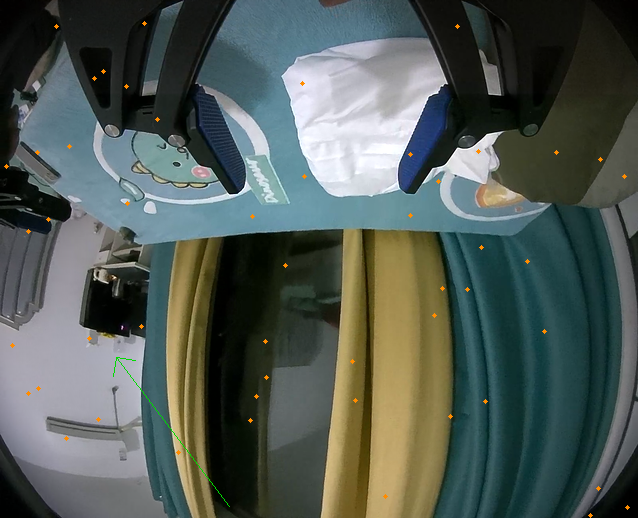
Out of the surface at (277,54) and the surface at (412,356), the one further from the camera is the surface at (412,356).
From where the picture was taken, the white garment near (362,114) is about 22.3 cm away.
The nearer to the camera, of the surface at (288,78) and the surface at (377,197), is the surface at (288,78).
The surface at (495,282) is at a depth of 47.3 cm.
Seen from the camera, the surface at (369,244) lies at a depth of 62.5 cm.
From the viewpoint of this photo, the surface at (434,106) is 6.6 cm away.
